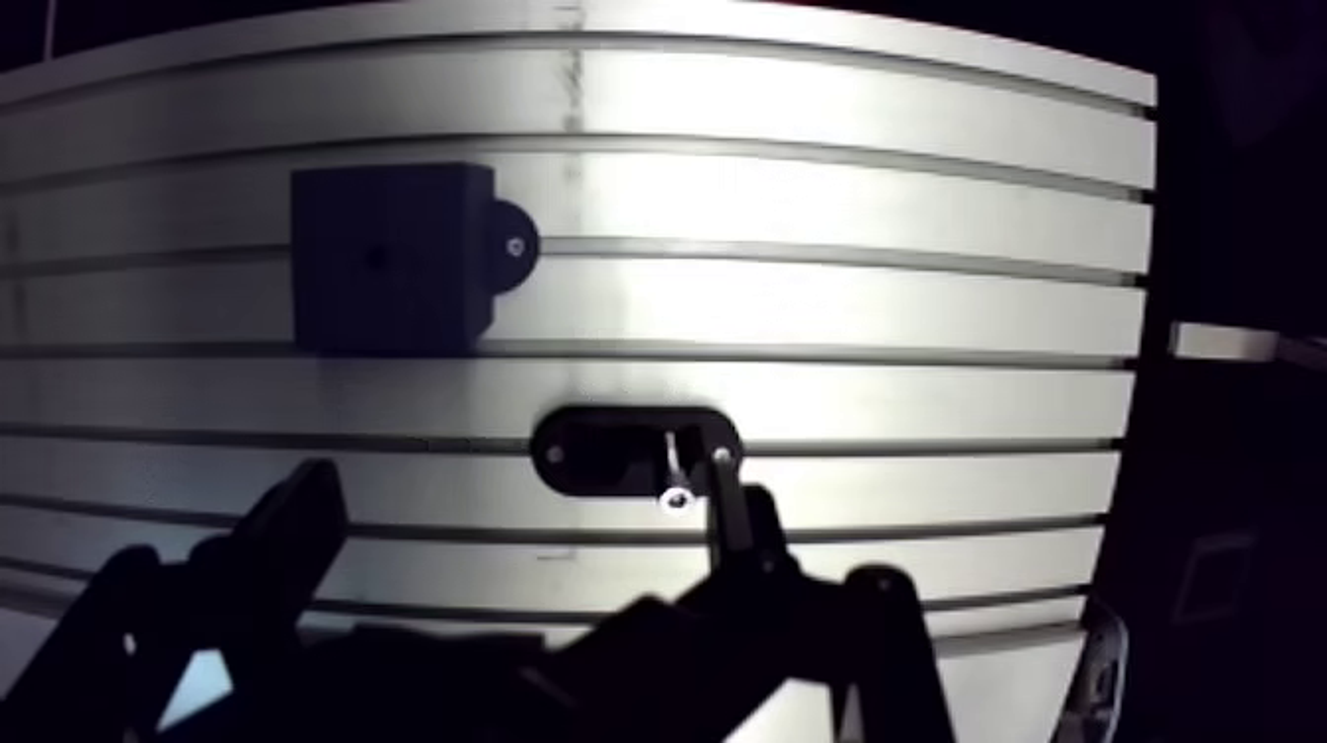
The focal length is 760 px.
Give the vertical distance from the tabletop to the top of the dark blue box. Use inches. 2.8 inches
